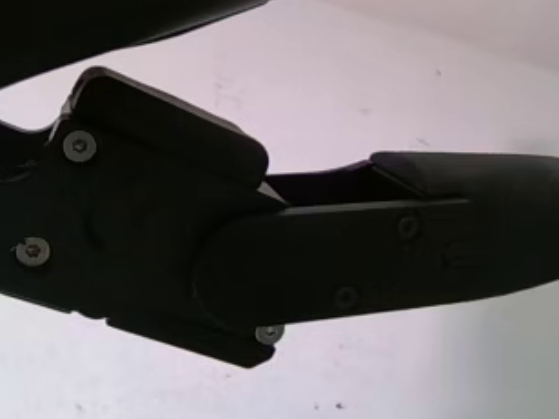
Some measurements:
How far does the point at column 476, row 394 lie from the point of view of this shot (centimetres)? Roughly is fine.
Around 31 cm.
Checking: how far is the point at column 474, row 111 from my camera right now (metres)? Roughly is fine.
Around 0.45 m.
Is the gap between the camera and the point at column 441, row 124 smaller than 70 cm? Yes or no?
Yes.
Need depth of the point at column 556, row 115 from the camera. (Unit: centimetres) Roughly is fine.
Around 48 cm.
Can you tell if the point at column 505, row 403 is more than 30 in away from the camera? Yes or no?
No.
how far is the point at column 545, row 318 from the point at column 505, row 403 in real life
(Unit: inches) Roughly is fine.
Around 2 in.
